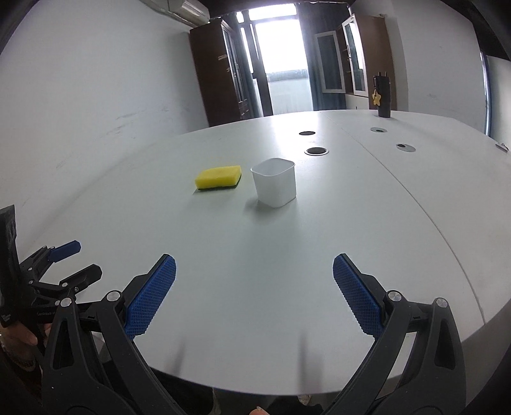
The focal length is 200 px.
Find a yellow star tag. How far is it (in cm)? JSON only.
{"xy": [376, 98], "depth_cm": 72.0}
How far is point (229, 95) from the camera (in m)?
2.207
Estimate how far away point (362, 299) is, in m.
0.072
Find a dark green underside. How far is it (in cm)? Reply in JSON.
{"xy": [234, 186], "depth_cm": 40.8}
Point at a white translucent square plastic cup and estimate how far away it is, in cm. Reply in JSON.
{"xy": [275, 185], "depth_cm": 29.5}
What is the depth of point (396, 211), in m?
0.245
